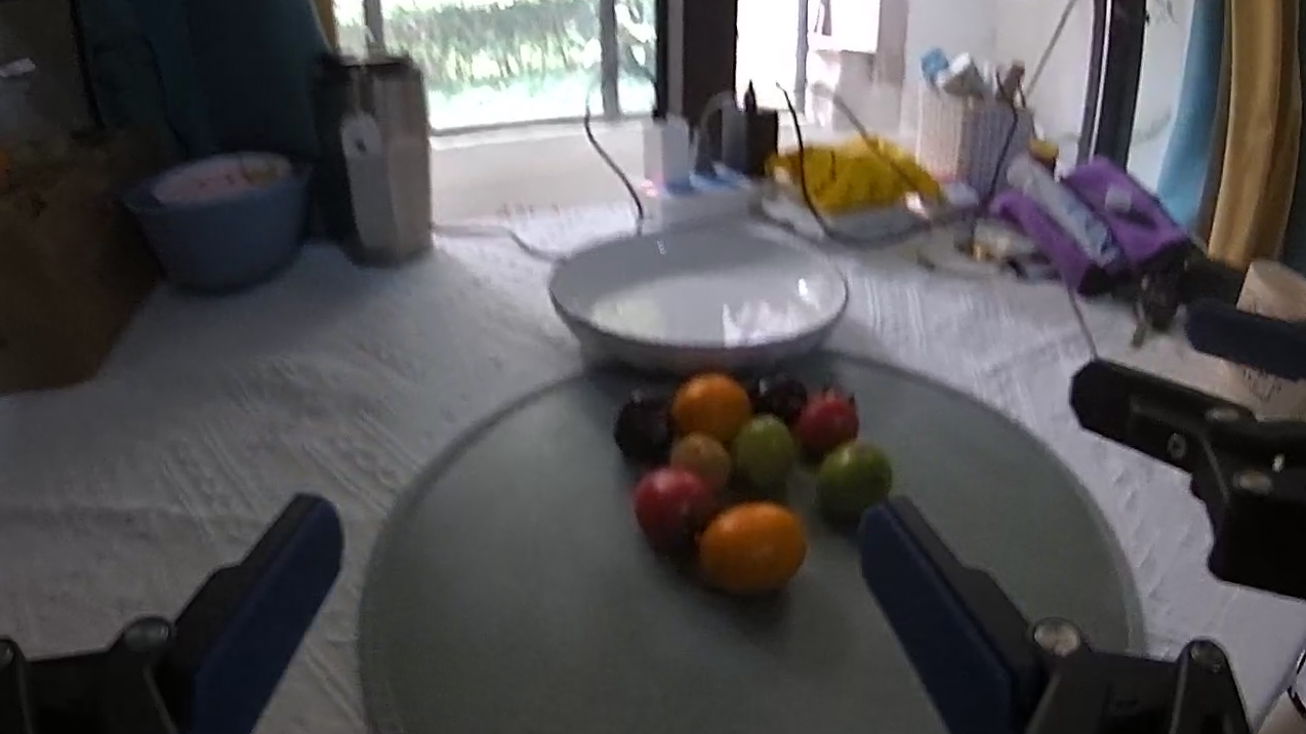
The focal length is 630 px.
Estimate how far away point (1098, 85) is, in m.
0.76
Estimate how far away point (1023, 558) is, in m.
0.20
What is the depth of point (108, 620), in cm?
17.4
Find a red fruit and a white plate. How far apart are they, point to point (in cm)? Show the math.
Red fruit: at (677, 504), depth ≈ 21.5 cm
White plate: at (704, 296), depth ≈ 39.9 cm
Offset across the image ≈ 9.2 cm
Depth offset = 39.9 - 21.5 = 18.4 cm
Distance = √(offset across the image² + depth offset²) = √(9.2² + 18.4²) = 20.6 cm
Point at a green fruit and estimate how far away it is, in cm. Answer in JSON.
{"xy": [853, 481], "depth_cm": 22.1}
